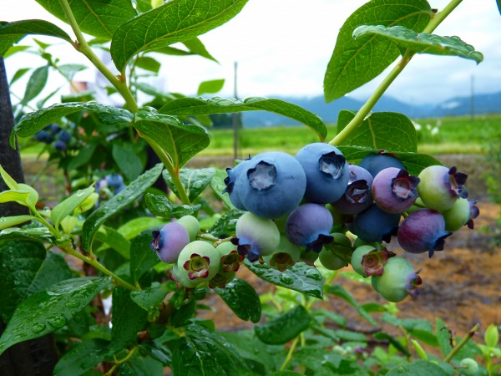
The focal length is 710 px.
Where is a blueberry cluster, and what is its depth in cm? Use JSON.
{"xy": [345, 205], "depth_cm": 18.0}
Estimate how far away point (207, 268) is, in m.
0.187
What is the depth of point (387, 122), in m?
0.246
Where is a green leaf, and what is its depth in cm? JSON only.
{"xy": [245, 107], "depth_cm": 20.7}
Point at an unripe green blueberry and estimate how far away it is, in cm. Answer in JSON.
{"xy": [255, 236], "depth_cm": 17.0}
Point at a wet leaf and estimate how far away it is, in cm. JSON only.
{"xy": [290, 277], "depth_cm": 21.8}
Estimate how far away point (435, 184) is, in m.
0.171
